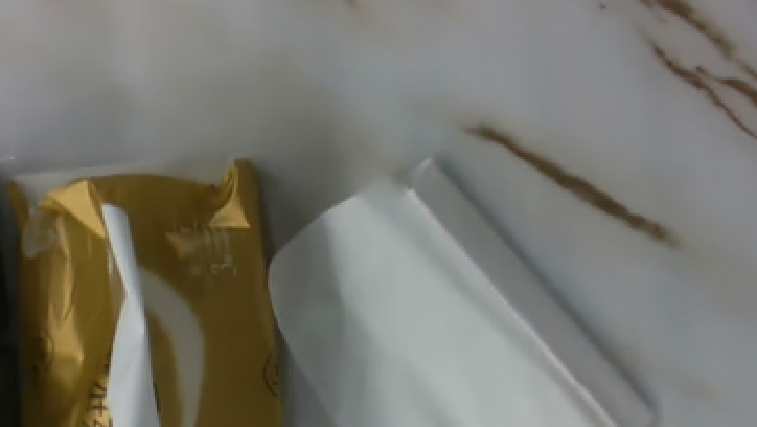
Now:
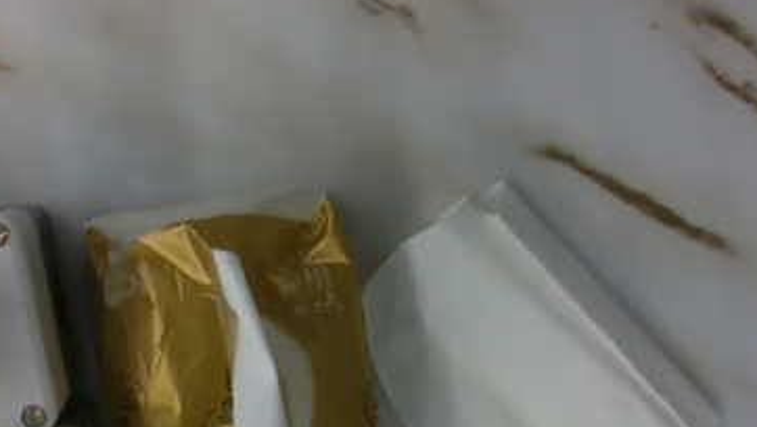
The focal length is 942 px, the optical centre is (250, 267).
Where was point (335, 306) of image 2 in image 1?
[231, 269]
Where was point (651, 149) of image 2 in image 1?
[591, 134]
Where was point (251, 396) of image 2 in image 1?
[124, 347]
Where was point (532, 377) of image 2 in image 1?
[450, 358]
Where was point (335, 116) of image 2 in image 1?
[267, 86]
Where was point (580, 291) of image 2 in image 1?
[500, 274]
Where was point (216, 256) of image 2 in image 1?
[104, 210]
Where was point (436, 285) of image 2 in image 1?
[356, 259]
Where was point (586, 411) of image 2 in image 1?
[504, 395]
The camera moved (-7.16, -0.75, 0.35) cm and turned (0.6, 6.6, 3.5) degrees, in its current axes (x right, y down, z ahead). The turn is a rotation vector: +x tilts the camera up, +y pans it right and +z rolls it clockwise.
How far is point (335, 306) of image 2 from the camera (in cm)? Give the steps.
In image 1: (231, 269)
Lens distortion: small
Without the rotation = (231, 269) rotated by (-0.6, -6.6, -3.5) degrees = (122, 283)
Parallax in x = 122 − 335 = -213 px
Pixels from centre = 122 − 250 = -128 px
Depth = (focal length × move right − pixels from centre × move ahead) / parallax = (942 × (-7.16) − (-128) × 0.35) / (-213) = (-6744.72 − (-44.8)) / (-213) = -6699.92 / (-213) = 31.5 cm
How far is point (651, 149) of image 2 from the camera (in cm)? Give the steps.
In image 1: (591, 134)
Lens distortion: small
Without the rotation = (591, 134) rotated by (-0.6, -6.6, -3.5) degrees = (464, 132)
Parallax in x = 464 − 651 = -187 px
Pixels from centre = 464 − 250 = 214 px
Depth = (focal length × move right − pixels from centre × move ahead) / parallax = (942 × (-7.16) − 214 × 0.35) / (-187) = (-6744.72 − 74.9) / (-187) = -6819.62 / (-187) = 36.5 cm
